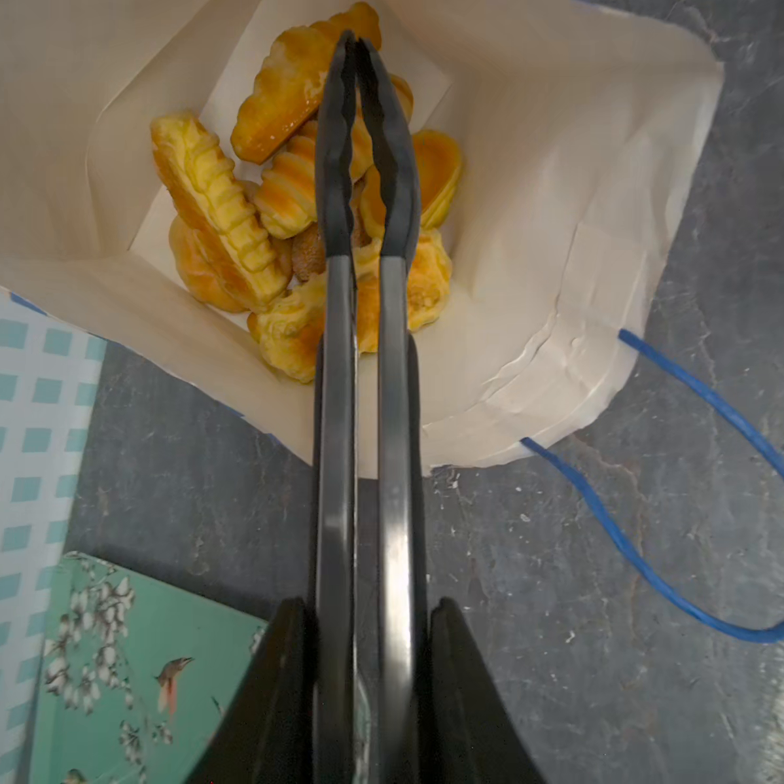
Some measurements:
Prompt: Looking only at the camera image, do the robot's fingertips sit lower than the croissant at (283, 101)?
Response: Yes.

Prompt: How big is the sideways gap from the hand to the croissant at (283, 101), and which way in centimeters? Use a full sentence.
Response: The left/right gap between the gripper fingers and the croissant at (283, 101) measures 4.7 centimeters left.

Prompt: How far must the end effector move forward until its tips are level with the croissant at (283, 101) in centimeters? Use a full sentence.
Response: For the fingertips to be even with the croissant at (283, 101), the arm must advance 24.6 centimeters.

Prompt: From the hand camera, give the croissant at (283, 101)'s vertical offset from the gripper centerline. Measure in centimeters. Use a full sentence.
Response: Measured in the wrist cam image, the croissant at (283, 101)'s vertical distance from the end effector's aim line is 10.9 centimeters up.

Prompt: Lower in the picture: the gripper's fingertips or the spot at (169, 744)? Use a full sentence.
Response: The spot at (169, 744) is lower in the picture.

